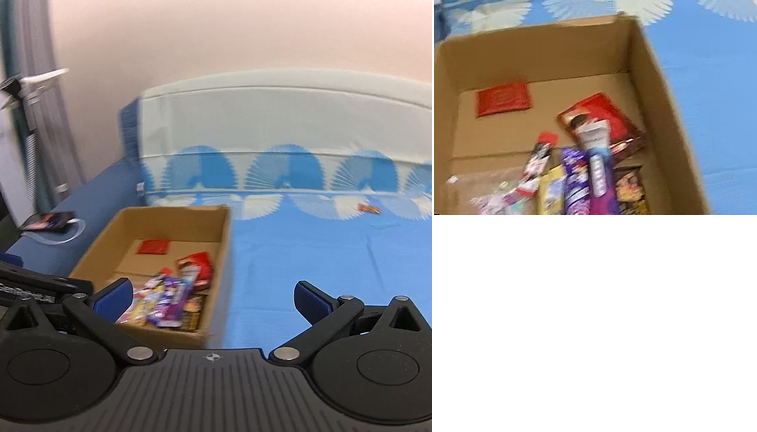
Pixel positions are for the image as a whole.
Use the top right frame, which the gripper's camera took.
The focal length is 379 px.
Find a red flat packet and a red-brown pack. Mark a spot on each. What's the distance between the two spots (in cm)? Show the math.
Red flat packet: pixel (502, 98), depth ≈ 55.5 cm
Red-brown pack: pixel (607, 114), depth ≈ 51.5 cm
Gap in the image plane ≈ 15.3 cm
Depth gap = 55.5 - 51.5 = 4.0 cm
Total distance = √(gap in the image plane² + depth gap²) = √(15.3² + 4.0²) = 15.8 cm
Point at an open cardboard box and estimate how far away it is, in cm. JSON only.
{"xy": [665, 113], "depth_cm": 41.8}
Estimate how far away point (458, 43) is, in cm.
51.4
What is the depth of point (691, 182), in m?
0.345
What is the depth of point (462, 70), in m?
0.551
